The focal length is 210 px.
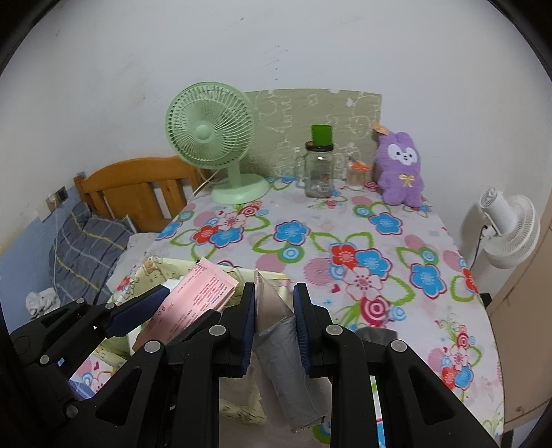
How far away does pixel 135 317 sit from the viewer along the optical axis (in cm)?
10.9

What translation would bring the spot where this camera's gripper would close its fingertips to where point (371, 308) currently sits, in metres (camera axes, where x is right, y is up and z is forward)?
(0.144, -0.071, 0.150)

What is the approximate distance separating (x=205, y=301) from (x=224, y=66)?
0.657 metres

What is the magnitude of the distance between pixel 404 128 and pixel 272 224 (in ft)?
1.623

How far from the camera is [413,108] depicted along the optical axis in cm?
44.0

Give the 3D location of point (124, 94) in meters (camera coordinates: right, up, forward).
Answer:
(-0.590, 0.559, 0.535)

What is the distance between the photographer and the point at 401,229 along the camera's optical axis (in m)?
0.415

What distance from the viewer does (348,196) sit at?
543mm

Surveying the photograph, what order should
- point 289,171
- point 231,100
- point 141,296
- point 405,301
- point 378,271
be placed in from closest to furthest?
point 141,296, point 405,301, point 378,271, point 231,100, point 289,171

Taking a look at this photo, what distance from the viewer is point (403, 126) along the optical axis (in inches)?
19.12

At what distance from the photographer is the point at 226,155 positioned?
451 mm

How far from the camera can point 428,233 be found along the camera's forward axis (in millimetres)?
395

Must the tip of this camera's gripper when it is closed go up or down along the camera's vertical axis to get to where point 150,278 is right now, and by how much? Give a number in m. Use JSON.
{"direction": "down", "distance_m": 0.023}

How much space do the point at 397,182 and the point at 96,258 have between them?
1126 mm

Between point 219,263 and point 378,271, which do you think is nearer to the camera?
point 378,271

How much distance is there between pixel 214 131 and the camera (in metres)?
0.395

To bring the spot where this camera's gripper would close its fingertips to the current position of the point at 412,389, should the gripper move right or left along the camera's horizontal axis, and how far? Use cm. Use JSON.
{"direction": "right", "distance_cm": 4.2}

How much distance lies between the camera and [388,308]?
0.896 ft

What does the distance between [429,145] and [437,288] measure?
47.6 cm

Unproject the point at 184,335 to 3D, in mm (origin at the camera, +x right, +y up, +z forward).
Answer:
(-47, -52, 96)

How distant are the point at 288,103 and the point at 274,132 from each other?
3.96 inches

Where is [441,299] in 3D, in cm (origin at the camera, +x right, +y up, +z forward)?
(27.9, -10.6, 26.3)

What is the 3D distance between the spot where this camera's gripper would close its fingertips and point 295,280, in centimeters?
21.5

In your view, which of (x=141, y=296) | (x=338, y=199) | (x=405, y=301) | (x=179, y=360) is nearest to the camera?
(x=179, y=360)

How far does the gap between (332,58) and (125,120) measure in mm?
785

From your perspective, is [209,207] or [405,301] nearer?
[405,301]

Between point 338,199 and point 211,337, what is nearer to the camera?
point 211,337
